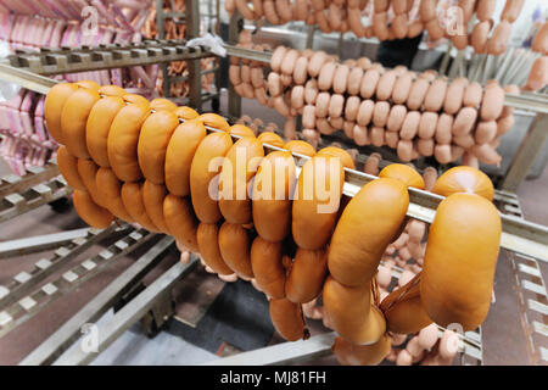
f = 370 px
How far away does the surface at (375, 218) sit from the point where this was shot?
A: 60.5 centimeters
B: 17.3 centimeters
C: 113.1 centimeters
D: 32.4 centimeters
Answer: D: 32.4 centimeters
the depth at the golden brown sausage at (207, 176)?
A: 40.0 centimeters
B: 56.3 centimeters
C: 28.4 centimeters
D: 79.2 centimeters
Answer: A: 40.0 centimeters
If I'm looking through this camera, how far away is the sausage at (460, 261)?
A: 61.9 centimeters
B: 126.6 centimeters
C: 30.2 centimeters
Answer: C: 30.2 centimeters
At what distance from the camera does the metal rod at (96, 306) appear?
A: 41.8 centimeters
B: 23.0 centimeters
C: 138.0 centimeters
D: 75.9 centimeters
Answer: D: 75.9 centimeters
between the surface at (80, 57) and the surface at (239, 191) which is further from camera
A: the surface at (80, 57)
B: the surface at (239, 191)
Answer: A: the surface at (80, 57)
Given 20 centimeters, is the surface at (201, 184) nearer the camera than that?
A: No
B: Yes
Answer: A: No
